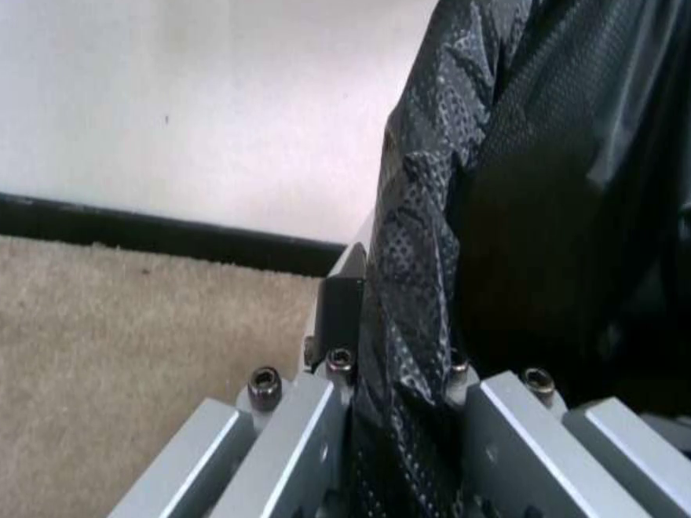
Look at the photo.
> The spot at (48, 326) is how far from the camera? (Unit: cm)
Close to 46.2 cm.
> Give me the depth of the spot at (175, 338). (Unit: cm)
The camera is 49.6 cm from the spot at (175, 338).
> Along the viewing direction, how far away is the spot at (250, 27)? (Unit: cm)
Looks like 42.2 cm.
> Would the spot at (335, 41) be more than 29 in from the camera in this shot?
nope
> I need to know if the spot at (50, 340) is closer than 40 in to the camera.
yep
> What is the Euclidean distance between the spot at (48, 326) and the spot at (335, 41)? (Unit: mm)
Close to 436 mm.
